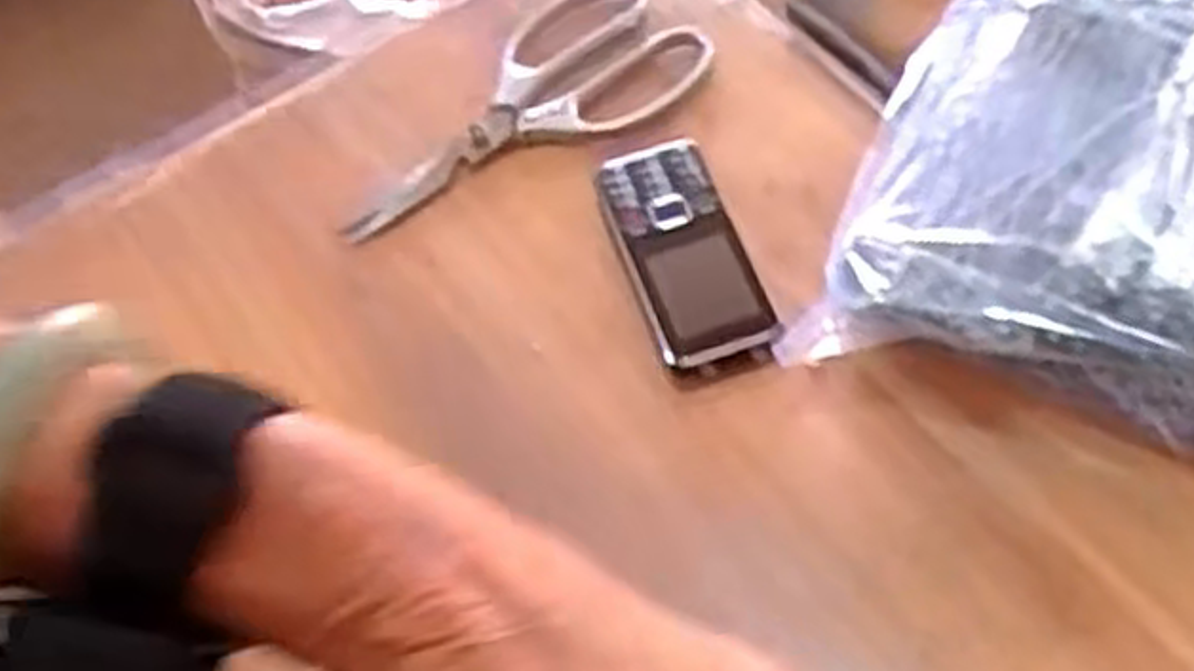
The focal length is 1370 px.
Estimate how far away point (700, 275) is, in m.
0.60
